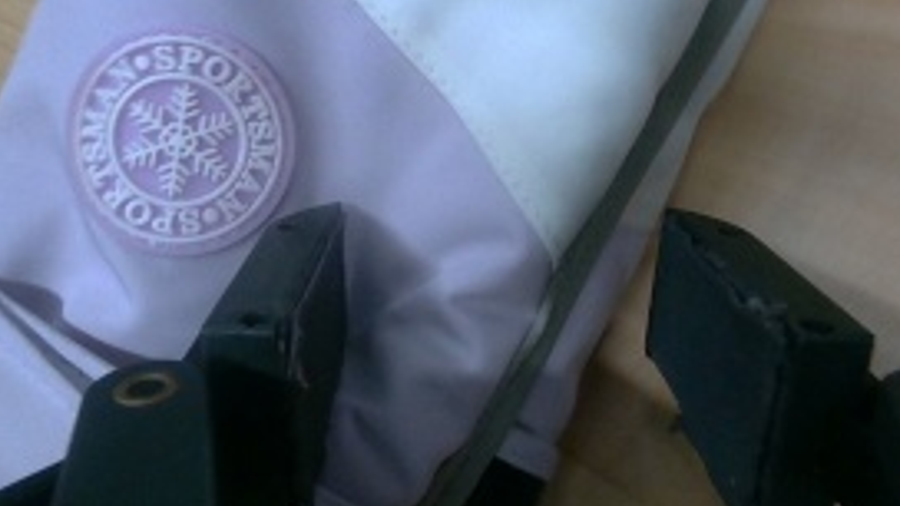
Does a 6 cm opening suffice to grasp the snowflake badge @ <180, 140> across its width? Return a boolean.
true
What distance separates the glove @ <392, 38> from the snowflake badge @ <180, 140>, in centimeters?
They're about 3 cm apart.
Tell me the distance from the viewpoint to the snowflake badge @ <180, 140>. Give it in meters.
Roughly 0.10 m.
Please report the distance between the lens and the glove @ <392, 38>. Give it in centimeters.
It's 10 cm away.
